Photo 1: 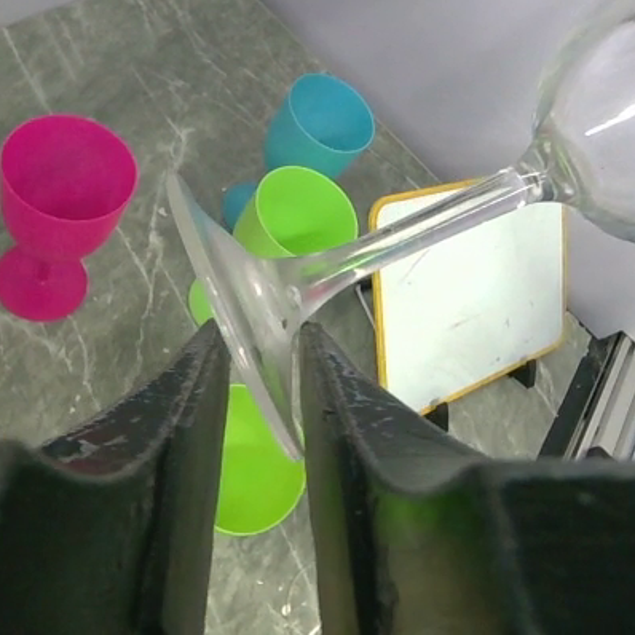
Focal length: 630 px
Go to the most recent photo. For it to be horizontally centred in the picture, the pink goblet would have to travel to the right.
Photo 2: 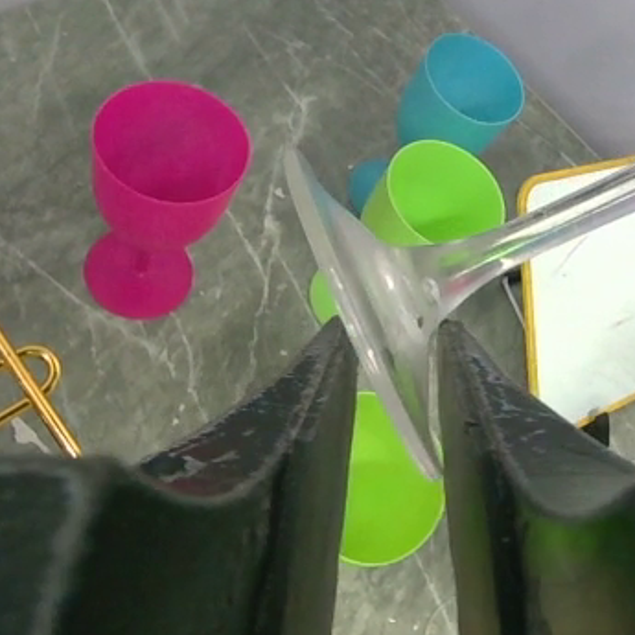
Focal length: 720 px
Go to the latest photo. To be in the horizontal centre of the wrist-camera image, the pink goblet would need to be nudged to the right.
